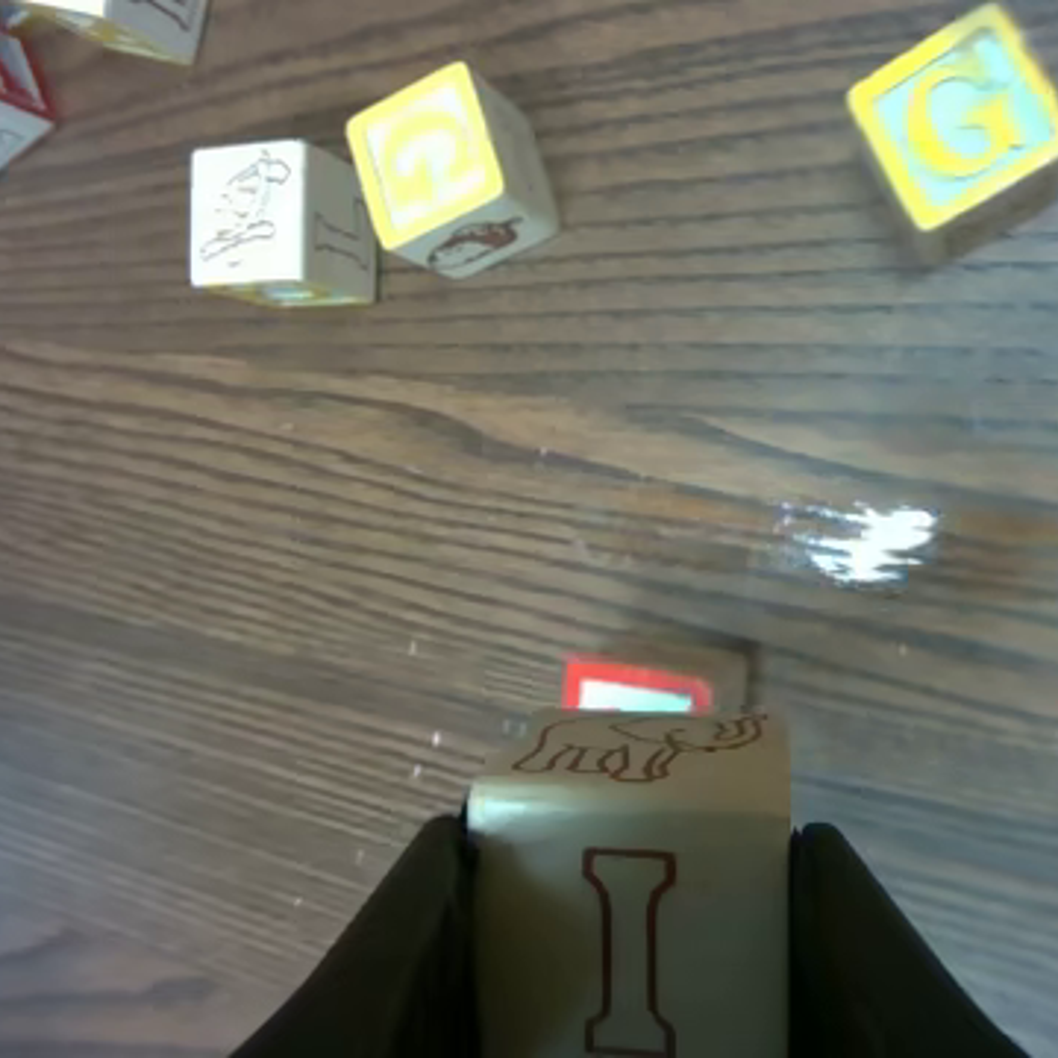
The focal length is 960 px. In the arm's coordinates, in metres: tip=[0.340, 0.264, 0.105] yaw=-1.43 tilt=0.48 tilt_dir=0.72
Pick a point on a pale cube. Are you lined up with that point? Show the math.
Pale cube: at (627, 880)
Spot straight below the gripper: (662, 875)
Offset right in the picture ≈ 0.000 m
Offset up in the picture ≈ 0.004 m
Picture right, in the arm's axes = (cos(yaw), sin(yaw)) = (cos(-1.43), sin(-1.43)) = (0.140, -0.990)
Picture up, in the arm's axes = (-sin(yaw), cos(yaw)) = (0.990, 0.140)
Move = offset right × picture right + offset up × picture up = 0.000 × (0.140, -0.990) + 0.004 × (0.990, 0.140) = (0.004, 0.001) m
New position = tip + move = (0.340, 0.264) + (0.004, 0.001) = (0.344, 0.265) m
Length of the move = √(0.004² + 0.001²) = 0.004 m
Lined up (within 0.02 m)? 0.004 < 0.02, so yes
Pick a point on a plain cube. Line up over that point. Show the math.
Plain cube: at (277, 218)
Spot straight below the gripper: (662, 875)
Offset right in the picture ≈ -0.113 m
Offset up in the picture ≈ 0.097 m
Picture right, in the arm's axes = (cos(yaw), sin(yaw)) = (cos(-1.43), sin(-1.43)) = (0.140, -0.990)
Picture up, in the arm's axes = (-sin(yaw), cos(yaw)) = (0.990, 0.140)
Move = offset right × picture right + offset up × picture up = -0.113 × (0.140, -0.990) + 0.097 × (0.990, 0.140) = (0.080, 0.125) m
New position = tip + move = (0.340, 0.264) + (0.080, 0.125) = (0.420, 0.389) m
Length of the move = √(0.080² + 0.125²) = 0.148 m
Lined up to begin with (within 0.02 m)? 0.148 ≥ 0.02, so no
